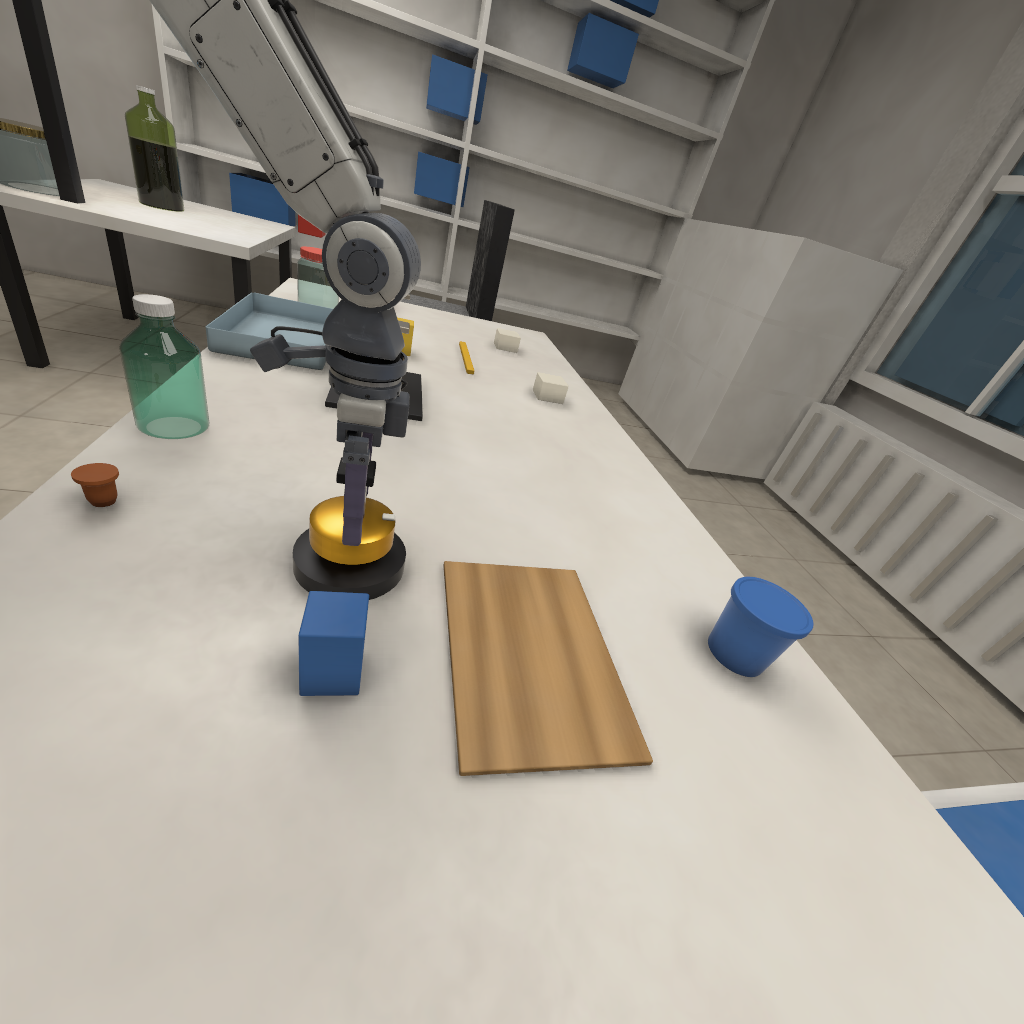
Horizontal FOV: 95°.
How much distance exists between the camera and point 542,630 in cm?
52.8

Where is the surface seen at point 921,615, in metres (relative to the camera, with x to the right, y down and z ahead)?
(1.859, 0.470, 2.119)

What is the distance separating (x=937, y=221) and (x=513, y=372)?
254.0 cm

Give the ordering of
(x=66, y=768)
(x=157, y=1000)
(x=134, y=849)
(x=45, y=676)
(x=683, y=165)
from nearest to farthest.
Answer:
(x=157, y=1000) → (x=134, y=849) → (x=66, y=768) → (x=45, y=676) → (x=683, y=165)

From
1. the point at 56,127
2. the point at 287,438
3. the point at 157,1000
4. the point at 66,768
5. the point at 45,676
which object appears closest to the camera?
the point at 157,1000

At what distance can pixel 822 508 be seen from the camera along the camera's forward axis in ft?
8.68

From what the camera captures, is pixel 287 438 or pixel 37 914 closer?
pixel 37 914

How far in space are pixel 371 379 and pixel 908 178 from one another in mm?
3727

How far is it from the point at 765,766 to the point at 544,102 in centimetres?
384.8

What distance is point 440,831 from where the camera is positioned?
347 millimetres

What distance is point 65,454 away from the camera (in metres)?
1.74

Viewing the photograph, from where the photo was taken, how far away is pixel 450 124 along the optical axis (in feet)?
9.80

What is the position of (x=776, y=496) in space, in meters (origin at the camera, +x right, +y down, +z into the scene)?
(1.736, -0.102, 3.063)

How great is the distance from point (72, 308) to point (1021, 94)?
5.00 metres

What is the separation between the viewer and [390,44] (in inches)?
107.66

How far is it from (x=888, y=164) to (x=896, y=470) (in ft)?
6.42

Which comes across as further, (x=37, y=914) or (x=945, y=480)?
(x=945, y=480)

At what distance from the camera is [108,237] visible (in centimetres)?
265.4

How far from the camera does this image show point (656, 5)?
2.65 m

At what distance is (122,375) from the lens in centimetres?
231.6

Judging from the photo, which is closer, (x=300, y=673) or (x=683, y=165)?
(x=300, y=673)

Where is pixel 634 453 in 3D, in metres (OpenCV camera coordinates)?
(0.276, -0.132, 1.050)

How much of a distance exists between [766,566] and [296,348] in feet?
7.89
